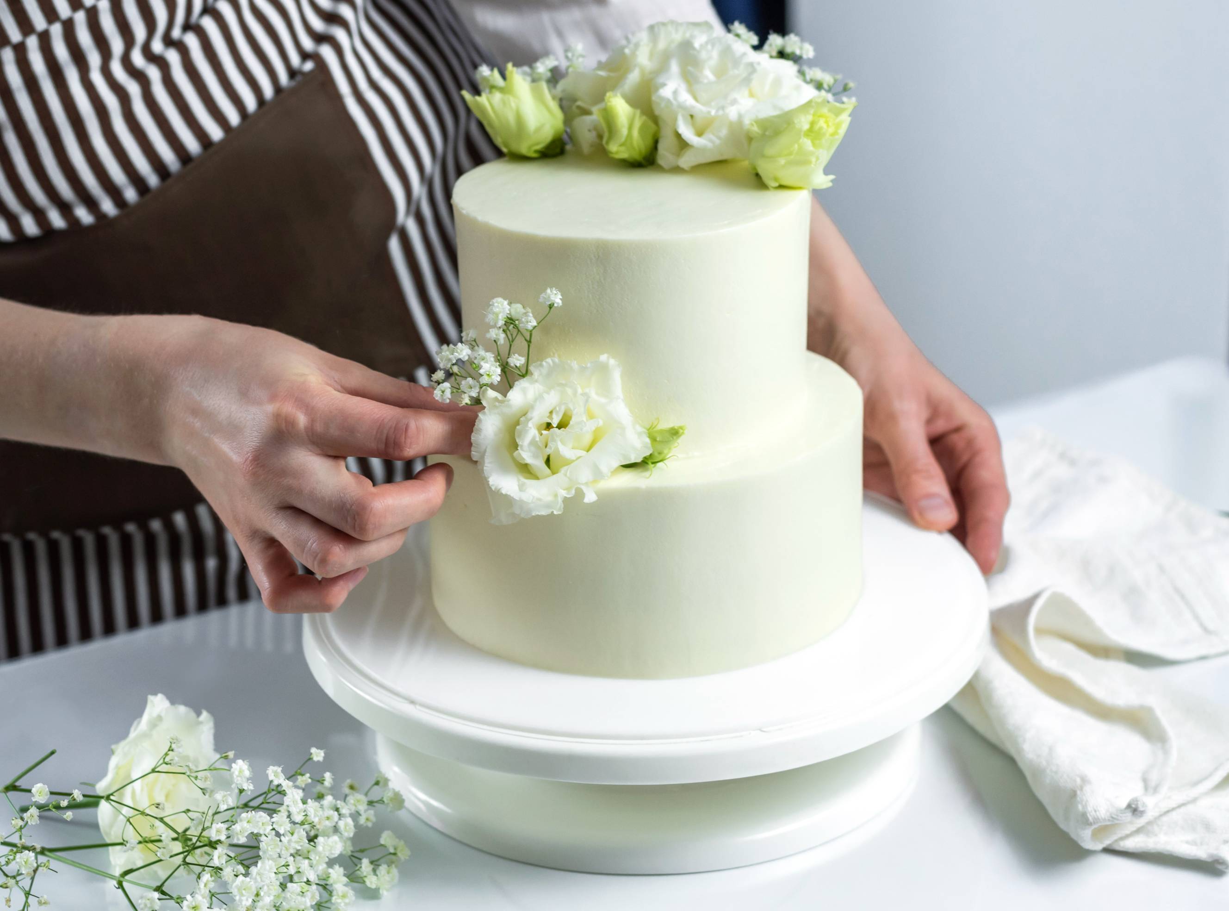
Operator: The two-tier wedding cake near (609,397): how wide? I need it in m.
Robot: Roughly 0.170 m
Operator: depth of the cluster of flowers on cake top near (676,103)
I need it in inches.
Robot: Roughly 30.8 in
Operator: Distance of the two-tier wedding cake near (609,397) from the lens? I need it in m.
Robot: Roughly 0.730 m
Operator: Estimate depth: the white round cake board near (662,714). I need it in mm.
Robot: Roughly 747 mm
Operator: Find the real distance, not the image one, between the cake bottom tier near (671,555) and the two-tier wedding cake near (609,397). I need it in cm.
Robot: Roughly 7.7 cm
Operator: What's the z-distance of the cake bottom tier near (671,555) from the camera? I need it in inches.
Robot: Roughly 30.1 in
